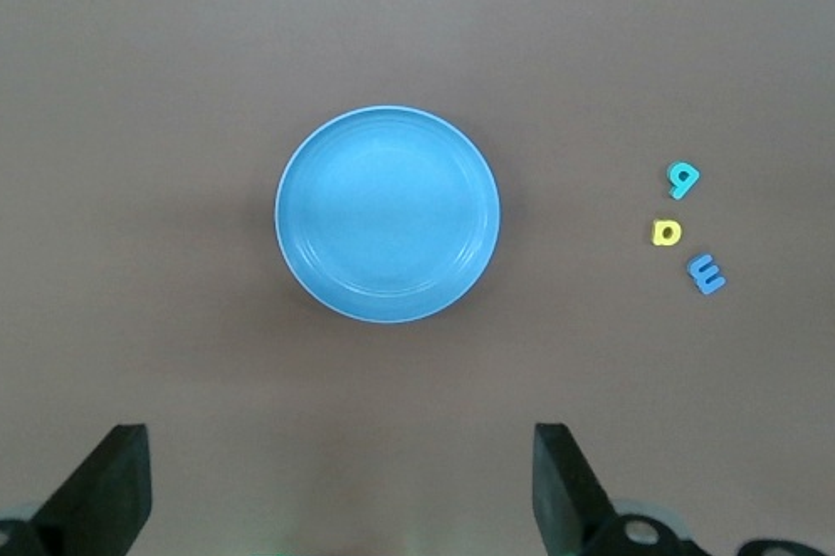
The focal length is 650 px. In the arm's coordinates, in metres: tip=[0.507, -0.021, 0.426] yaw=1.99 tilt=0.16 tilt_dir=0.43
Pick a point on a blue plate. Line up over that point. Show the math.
Blue plate: pixel (388, 197)
Spot straight below the gripper: (371, 145)
Offset right in the image ≈ 0.015 m
Offset up in the image ≈ -0.048 m
Image right, in the arm's axes = (cos(yaw), sin(yaw)) = (cos(1.99), sin(1.99)) = (-0.407, 0.913)
Image up, in the arm's axes = (-sin(yaw), cos(yaw)) = (-0.913, -0.407)
Move = offset right × image right + offset up × image up = 0.015 × (-0.407, 0.913) + (-0.048) × (-0.913, -0.407) = (0.038, 0.033) m
New position = tip + move = (0.507, -0.021) + (0.038, 0.033) = (0.545, 0.012) m
Length of the move = √(0.038² + 0.033²) = 0.050 m
Lined up already (within 0.02 m)? 0.050 ≥ 0.02, so no
